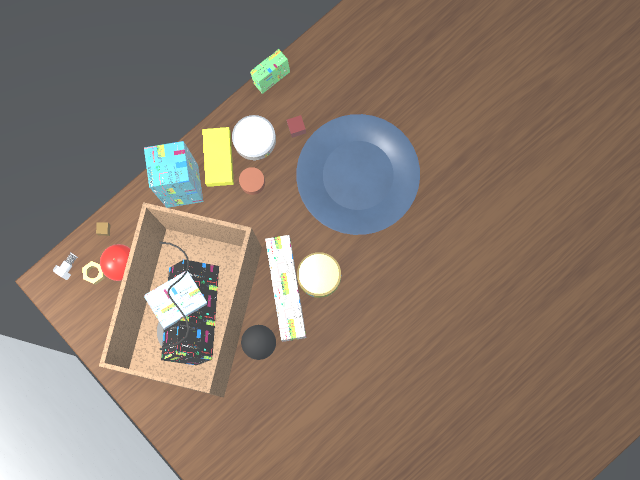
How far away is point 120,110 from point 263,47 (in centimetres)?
44.6

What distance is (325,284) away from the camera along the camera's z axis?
7.357ft

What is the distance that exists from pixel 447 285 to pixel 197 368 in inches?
20.03

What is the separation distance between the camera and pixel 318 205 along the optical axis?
229.3cm

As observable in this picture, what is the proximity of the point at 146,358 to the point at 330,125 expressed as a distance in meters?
0.581

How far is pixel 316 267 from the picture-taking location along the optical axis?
224.9cm

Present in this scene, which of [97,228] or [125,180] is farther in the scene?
[125,180]

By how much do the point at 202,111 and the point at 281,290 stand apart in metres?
1.211

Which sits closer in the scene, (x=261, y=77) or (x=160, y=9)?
(x=261, y=77)

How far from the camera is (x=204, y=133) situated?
2306 millimetres

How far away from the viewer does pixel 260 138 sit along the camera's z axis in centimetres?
229.6

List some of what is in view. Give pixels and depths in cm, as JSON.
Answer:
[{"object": "cube", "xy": [296, 126], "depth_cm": 230.2}, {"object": "block", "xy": [218, 156], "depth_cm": 229.7}]

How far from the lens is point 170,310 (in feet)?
6.977

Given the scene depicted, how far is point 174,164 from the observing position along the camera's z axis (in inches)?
83.85

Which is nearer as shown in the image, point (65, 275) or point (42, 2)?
point (65, 275)

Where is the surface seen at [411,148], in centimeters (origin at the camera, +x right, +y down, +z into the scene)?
(18.0, -18.0, 230.2)

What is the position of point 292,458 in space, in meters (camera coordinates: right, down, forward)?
(-0.052, 0.415, 2.224)

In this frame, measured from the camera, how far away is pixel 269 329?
7.296 feet
